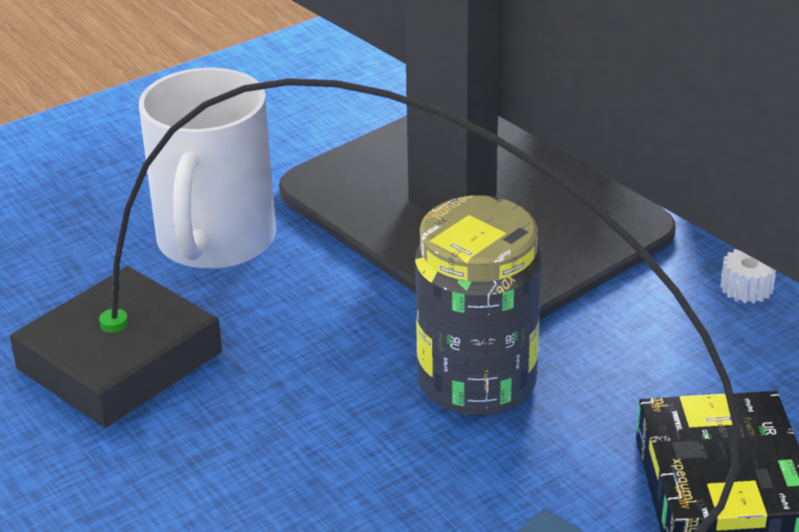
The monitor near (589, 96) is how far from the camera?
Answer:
90.6 cm
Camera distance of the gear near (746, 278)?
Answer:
95.5 cm
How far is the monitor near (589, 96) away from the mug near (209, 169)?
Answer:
22.7 cm
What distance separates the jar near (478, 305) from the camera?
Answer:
83.7 cm
